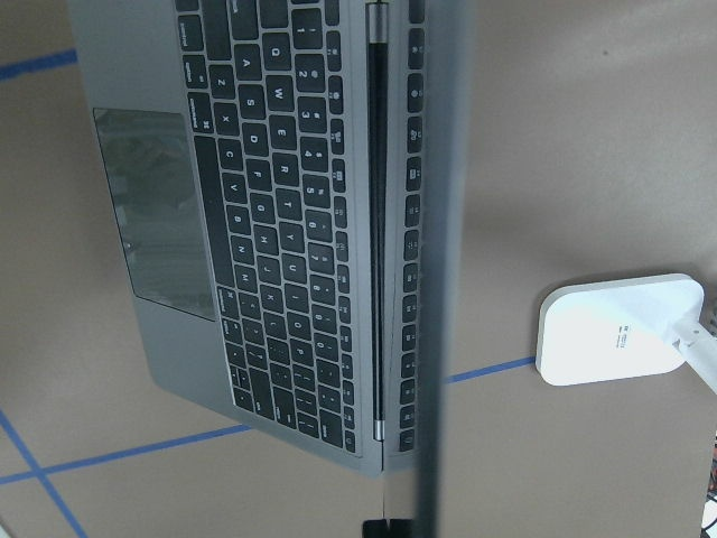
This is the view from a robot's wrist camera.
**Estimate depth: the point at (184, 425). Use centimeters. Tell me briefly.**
Looks like 57.3 cm.

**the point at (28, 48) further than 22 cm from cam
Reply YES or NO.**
YES.

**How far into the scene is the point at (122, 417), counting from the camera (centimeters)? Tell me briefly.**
I'd estimate 56.1 cm.

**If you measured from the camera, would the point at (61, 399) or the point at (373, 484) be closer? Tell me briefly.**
That would be the point at (61, 399).

